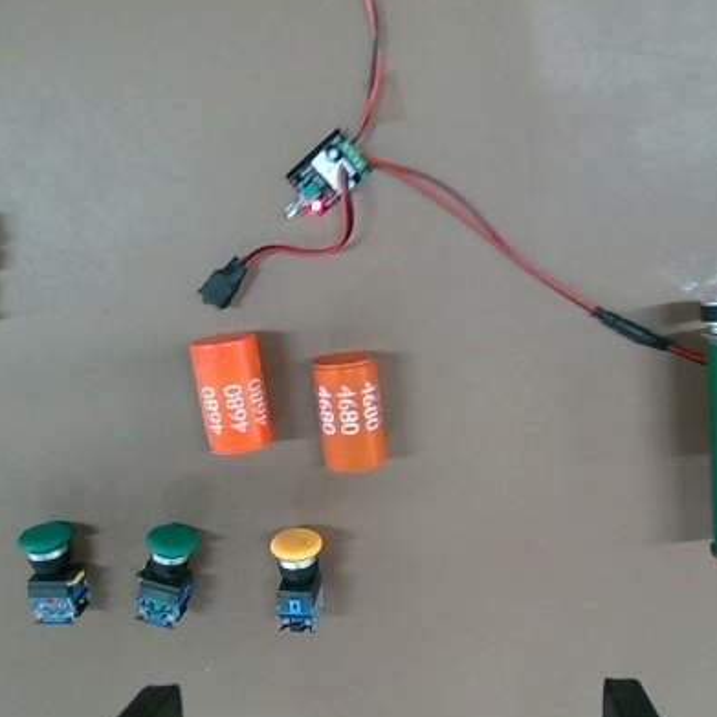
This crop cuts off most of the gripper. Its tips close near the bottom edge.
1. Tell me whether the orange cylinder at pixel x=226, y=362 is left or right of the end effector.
Left
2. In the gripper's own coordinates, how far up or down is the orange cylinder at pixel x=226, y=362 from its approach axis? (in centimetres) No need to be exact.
8 centimetres up
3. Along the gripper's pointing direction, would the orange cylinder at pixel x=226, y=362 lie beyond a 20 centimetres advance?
Yep
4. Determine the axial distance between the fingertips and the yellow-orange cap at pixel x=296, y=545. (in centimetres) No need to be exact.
38 centimetres
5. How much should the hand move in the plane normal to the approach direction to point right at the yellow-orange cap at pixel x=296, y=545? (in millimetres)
102 millimetres to the left, then 60 millimetres down
